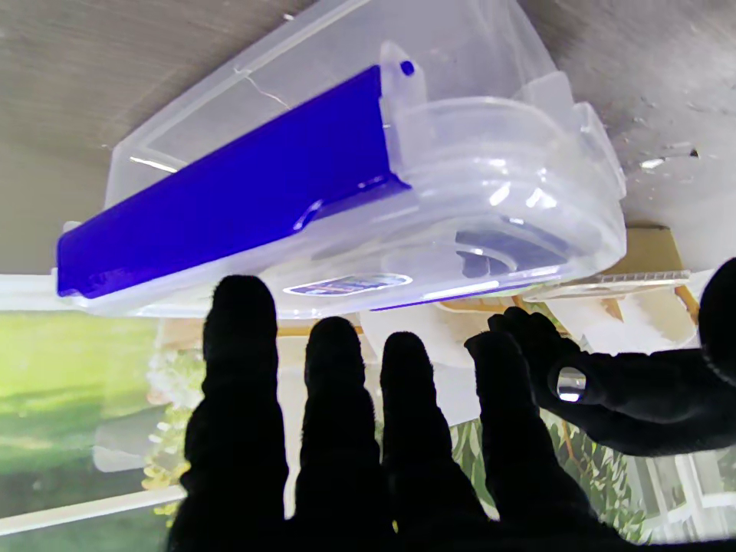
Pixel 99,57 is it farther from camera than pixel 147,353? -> no
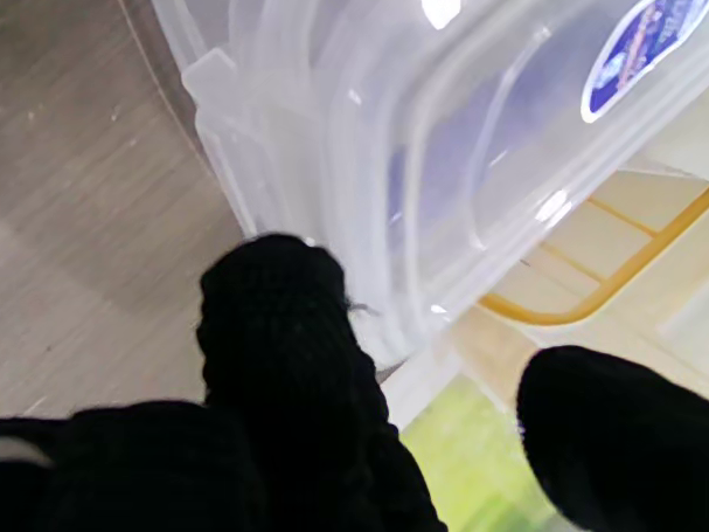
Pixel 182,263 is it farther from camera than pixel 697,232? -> no
